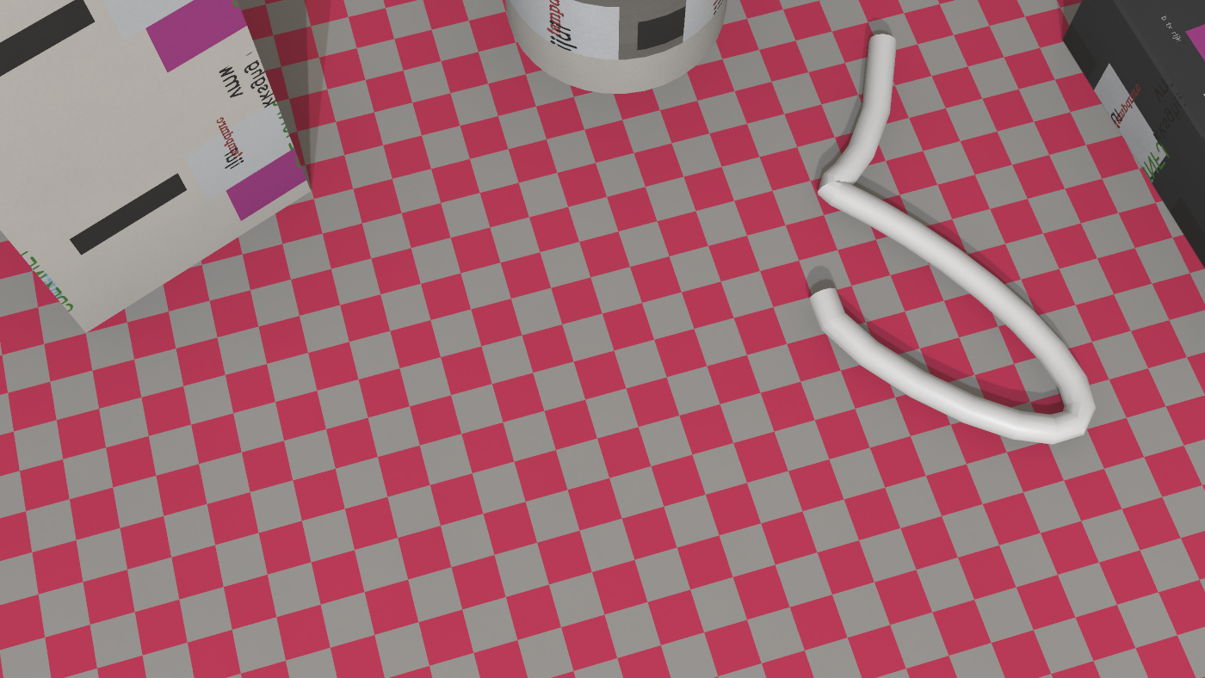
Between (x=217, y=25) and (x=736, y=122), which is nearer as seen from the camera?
(x=217, y=25)

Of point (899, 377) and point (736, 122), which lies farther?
point (736, 122)

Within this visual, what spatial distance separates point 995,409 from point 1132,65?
3.42 inches

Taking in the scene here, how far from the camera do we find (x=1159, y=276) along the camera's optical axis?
1.127 feet

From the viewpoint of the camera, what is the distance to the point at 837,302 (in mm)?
334

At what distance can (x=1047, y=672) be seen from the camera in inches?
12.18

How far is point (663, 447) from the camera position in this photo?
32.8cm

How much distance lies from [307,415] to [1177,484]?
19.0cm

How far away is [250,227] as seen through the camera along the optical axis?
13.65 inches

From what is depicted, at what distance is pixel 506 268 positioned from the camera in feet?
1.13

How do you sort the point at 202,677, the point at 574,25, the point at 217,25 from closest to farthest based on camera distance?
the point at 217,25 < the point at 202,677 < the point at 574,25

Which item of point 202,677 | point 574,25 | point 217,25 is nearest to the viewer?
point 217,25

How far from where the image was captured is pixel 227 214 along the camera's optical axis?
336 millimetres

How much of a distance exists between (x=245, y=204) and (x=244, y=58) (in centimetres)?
5.0

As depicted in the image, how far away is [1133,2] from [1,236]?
264mm

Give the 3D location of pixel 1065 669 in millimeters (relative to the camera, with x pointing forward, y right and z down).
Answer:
(309, 96, 68)

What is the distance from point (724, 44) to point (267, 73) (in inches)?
4.39

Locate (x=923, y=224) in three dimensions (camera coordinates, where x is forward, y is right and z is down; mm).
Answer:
(349, 75, -27)

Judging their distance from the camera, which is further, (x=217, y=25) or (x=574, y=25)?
(x=574, y=25)

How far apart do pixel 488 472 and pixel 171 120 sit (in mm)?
99

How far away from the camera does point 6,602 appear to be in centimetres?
31.5

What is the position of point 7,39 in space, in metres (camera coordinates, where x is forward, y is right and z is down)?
(0.251, -0.100, -0.050)

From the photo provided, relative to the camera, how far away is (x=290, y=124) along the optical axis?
1.178 ft
